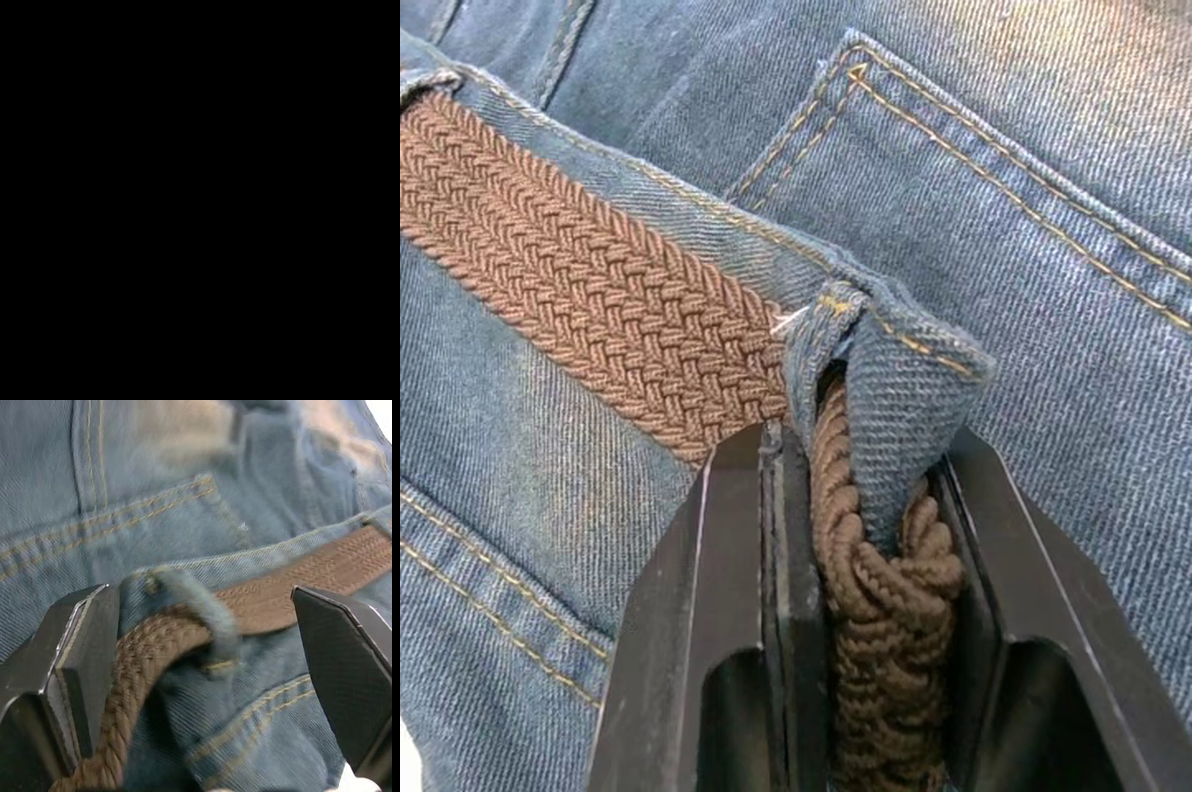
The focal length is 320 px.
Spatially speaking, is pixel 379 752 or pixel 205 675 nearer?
pixel 379 752

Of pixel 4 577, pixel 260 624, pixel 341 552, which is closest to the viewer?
pixel 4 577

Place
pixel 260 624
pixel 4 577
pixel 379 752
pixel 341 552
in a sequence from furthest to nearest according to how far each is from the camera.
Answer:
pixel 341 552 > pixel 260 624 > pixel 4 577 > pixel 379 752

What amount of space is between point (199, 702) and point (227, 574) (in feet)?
0.184

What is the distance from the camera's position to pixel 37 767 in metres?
0.056

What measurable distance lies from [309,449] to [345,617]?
7.58 inches

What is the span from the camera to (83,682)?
6.1cm

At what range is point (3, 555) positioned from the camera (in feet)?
0.317

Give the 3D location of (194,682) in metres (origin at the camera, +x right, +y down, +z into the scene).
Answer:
(-0.001, 0.027, 0.101)

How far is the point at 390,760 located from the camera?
0.208ft

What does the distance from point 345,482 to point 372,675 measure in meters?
0.206

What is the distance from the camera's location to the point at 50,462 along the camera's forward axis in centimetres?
12.0

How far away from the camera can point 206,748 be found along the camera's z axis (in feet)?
0.320

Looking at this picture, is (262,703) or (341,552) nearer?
(262,703)

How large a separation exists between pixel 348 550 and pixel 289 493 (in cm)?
5.3

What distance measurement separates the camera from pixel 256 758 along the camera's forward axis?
10.5 cm

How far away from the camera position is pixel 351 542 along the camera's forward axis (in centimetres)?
17.8

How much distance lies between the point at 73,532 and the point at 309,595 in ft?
0.268

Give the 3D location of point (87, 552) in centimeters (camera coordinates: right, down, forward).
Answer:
(-3.9, -1.6, 11.3)

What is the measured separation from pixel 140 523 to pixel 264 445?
11.9 centimetres

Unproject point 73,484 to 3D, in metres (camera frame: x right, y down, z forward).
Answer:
(-0.048, -0.043, 0.122)

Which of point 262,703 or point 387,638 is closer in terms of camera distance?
point 387,638

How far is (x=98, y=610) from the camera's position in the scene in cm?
7.3
